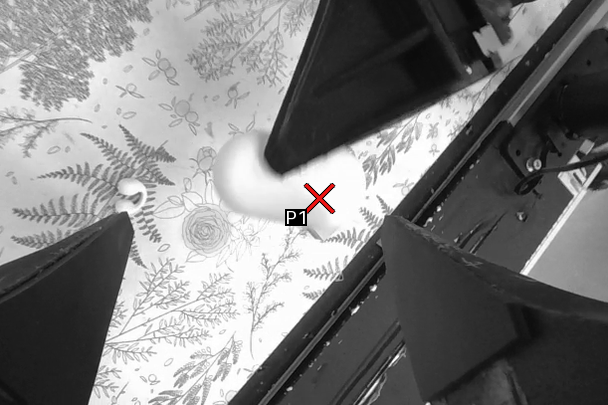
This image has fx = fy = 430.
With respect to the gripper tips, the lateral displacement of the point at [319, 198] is 3cm to the right.
